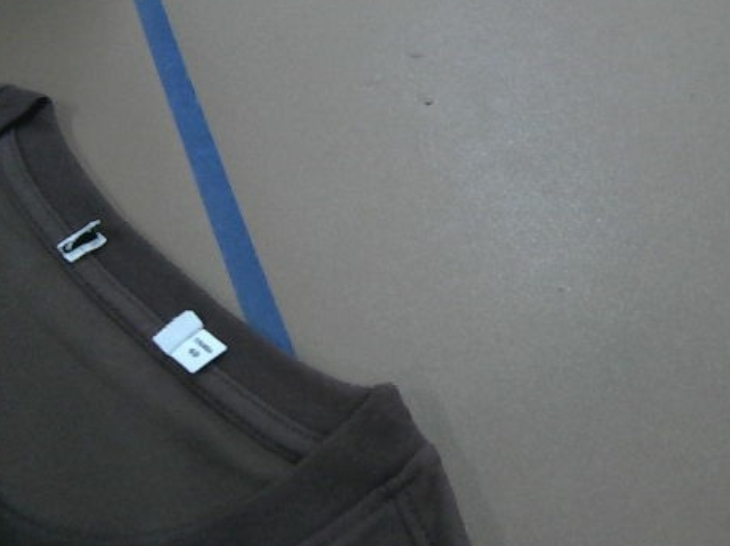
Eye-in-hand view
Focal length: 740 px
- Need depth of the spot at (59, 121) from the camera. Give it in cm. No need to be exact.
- 27 cm
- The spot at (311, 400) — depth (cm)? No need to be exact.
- 20 cm
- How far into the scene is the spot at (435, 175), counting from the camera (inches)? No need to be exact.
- 9 in
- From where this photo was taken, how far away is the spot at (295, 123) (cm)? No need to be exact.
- 25 cm
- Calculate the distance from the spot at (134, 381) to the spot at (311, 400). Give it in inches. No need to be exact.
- 2 in
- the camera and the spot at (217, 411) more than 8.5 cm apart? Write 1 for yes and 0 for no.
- 1
